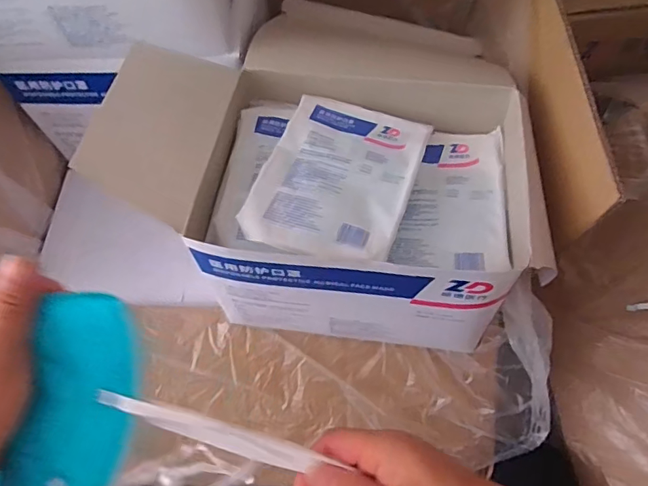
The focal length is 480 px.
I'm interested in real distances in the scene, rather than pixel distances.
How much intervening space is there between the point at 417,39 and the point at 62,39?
1.309 ft

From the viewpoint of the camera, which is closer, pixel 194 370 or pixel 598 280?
pixel 194 370

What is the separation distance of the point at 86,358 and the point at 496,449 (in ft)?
1.513

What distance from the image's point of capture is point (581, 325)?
1.841 ft

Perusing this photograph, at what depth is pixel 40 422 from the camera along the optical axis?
0.256 m

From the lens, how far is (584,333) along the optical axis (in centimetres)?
55.7

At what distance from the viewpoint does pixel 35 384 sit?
25.4 cm

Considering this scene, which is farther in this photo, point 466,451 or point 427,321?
point 466,451

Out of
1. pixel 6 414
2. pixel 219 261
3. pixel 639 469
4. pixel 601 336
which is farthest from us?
pixel 601 336

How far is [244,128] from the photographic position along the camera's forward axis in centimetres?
46.3

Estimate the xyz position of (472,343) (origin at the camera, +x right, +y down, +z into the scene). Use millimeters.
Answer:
(146, 99, 464)

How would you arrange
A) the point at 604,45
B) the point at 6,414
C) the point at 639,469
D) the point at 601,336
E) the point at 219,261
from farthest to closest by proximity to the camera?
the point at 604,45 > the point at 601,336 > the point at 639,469 > the point at 219,261 > the point at 6,414

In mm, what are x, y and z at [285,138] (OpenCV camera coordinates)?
(-34, -96, 440)

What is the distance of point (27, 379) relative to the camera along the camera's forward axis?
25.1 cm

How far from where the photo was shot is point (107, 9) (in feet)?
1.423

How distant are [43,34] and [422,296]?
42.9 cm

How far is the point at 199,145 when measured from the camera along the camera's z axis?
0.407 meters

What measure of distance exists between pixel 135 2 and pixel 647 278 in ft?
1.970

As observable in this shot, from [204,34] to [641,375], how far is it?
1.873 ft

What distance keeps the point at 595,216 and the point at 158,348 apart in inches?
17.33

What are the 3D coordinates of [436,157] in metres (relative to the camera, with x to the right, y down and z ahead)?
(0.110, -0.084, 0.464)

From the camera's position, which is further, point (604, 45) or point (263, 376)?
point (604, 45)

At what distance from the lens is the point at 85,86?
20.46 inches
